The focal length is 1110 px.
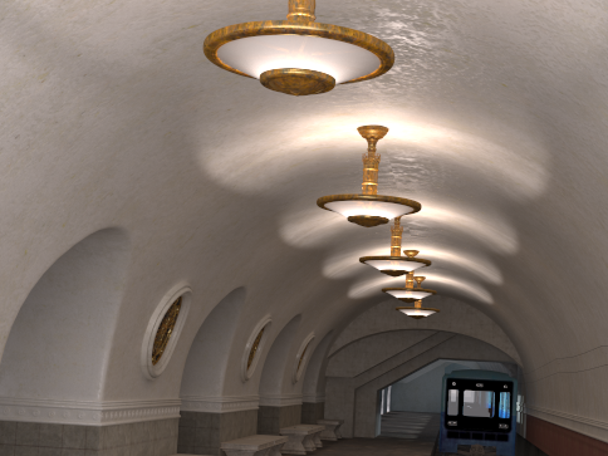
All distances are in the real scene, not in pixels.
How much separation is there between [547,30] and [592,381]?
9633mm

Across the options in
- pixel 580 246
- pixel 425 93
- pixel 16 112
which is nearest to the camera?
pixel 16 112

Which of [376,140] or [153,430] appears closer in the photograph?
[376,140]

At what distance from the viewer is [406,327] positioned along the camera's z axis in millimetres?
29584

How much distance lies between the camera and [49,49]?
6.79 meters

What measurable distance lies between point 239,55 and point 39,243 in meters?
3.62

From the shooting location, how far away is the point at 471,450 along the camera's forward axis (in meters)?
31.3

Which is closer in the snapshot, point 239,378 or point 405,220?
point 405,220

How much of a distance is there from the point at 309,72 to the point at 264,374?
18025mm

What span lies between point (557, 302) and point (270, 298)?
4.81 metres

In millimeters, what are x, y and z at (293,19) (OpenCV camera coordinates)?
(-54, -1085, 5909)

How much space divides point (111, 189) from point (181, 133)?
745 mm

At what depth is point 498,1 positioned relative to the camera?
6628mm

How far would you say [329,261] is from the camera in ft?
63.4

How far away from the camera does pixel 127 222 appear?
10.3 m

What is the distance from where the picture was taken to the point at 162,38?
7.44m

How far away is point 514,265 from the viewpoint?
1694cm

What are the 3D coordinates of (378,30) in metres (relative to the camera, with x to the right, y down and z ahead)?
(0.52, -1.36, 7.83)

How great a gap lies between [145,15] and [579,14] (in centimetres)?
263

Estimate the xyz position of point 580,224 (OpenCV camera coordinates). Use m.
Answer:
(2.68, -0.03, 10.73)

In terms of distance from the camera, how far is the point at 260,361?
20261 mm

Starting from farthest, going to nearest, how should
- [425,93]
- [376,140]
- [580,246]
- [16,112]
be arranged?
[580,246], [376,140], [425,93], [16,112]

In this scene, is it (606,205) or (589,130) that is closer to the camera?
(589,130)
